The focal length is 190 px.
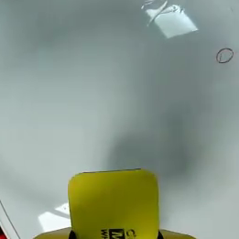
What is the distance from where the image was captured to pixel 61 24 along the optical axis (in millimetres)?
232

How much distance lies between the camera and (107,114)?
204 millimetres

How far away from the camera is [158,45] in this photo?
22.8cm

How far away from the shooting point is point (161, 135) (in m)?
0.201

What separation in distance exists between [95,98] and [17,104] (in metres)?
0.093

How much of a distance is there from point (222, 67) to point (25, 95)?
24.9 cm

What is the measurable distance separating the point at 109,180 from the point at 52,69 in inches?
6.63

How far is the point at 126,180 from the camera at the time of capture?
0.096 metres

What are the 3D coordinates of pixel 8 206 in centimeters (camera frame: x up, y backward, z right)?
(-9.4, -17.7, -12.7)

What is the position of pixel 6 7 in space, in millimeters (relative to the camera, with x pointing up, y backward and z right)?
(196, -244, -183)

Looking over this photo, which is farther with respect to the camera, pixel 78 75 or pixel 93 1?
pixel 93 1

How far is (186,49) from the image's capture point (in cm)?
22.9

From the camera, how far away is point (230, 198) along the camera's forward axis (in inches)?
7.41

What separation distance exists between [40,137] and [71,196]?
121mm

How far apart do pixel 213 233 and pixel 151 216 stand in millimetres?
152

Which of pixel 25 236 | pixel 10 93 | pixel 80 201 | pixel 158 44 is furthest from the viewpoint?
pixel 158 44

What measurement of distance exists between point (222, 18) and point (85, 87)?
243 mm

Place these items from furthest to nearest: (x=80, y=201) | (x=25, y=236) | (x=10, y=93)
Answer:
(x=10, y=93) → (x=25, y=236) → (x=80, y=201)

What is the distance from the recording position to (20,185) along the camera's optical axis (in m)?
0.183

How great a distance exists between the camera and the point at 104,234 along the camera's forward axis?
0.285 feet

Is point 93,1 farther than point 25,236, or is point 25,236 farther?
point 93,1

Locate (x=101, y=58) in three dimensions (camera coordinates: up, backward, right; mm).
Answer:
(73, -220, -21)

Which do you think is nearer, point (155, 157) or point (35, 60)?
point (155, 157)
